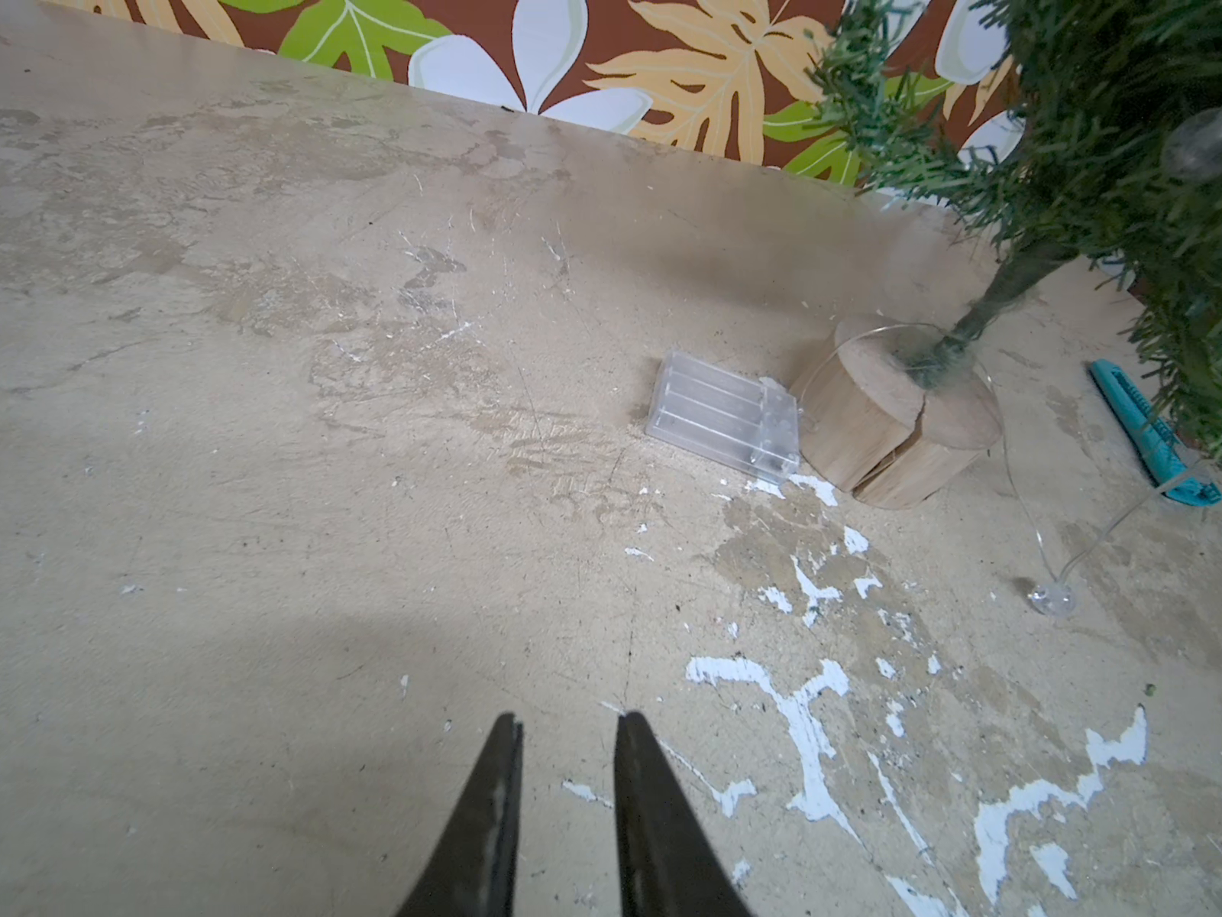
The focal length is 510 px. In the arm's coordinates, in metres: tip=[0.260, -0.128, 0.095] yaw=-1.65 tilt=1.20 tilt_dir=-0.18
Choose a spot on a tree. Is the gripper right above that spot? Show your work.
Tree: pixel (1124, 68)
Going straight down, the gripper lands at: (501, 820)
Gap right in the image ≈ 0.159 m
Gap up in the image ≈ 0.168 m
Image right, in the arm's axes = (cos(yaw), sin(yaw)) = (cos(-1.65), sin(-1.65)) = (-0.079, -0.997)
Image up, in the arm's axes = (-sin(yaw), cos(yaw)) = (0.997, -0.079)
Move = gap right × image right + gap up × image up = 0.159 × (-0.079, -0.997) + 0.168 × (0.997, -0.079) = (0.155, -0.172) m
Target = tip + move = (0.260, -0.128) + (0.155, -0.172) = (0.415, -0.300) m
Distance to move = √(0.155² + (-0.172)²) = 0.232 m
Lined up (within 0.02 m)? 0.232 ≥ 0.02, so no
